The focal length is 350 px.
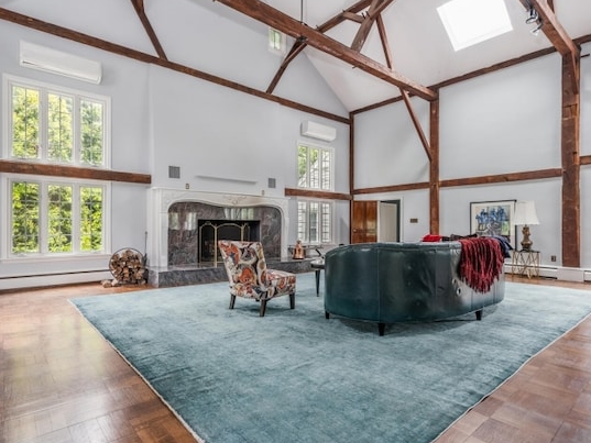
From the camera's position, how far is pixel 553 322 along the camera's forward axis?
152 inches

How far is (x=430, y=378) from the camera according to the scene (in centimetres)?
237

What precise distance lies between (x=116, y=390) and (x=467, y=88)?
29.9 feet

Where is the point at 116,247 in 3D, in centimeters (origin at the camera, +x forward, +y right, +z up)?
(628, -334, -49)

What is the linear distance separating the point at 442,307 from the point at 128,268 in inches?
194

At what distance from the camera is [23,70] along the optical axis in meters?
5.35

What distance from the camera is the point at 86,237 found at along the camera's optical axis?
238 inches

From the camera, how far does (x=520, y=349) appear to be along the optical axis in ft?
9.85

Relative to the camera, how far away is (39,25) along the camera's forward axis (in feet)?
17.7

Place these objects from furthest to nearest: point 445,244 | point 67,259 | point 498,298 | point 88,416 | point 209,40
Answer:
point 209,40 → point 67,259 → point 498,298 → point 445,244 → point 88,416

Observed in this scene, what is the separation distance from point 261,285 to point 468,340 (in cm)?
207

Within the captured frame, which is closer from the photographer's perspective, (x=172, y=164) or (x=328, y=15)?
(x=172, y=164)

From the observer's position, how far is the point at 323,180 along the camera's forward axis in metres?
10.3

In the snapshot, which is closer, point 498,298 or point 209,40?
point 498,298

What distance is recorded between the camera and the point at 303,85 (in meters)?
9.48

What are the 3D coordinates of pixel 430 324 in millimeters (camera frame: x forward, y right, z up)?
(3660, 1373, -1056)

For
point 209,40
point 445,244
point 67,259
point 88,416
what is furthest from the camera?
point 209,40

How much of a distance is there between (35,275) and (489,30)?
385 inches

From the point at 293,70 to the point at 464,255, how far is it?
7238 mm

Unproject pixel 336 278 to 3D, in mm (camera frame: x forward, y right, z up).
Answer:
(3563, 405, -579)

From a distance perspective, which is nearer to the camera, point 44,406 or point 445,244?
point 44,406

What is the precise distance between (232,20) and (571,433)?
339 inches

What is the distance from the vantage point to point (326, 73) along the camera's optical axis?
9.83 metres
